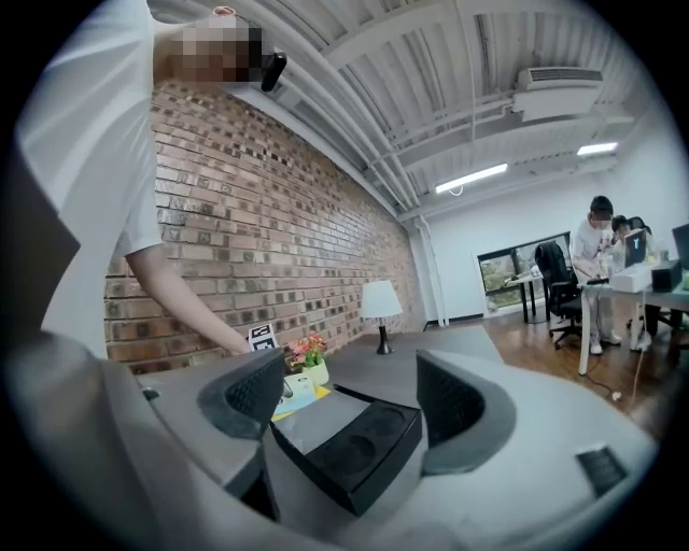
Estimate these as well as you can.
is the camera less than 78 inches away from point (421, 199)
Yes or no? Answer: no
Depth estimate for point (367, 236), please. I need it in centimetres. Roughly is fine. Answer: Depth: 171 centimetres.
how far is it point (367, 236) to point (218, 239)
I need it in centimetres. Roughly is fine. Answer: roughly 142 centimetres
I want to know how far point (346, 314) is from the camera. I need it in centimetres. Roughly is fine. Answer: Its depth is about 108 centimetres.
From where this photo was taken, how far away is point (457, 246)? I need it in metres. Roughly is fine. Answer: The camera is 3.18 metres from point (457, 246).
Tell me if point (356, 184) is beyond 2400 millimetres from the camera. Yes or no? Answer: no
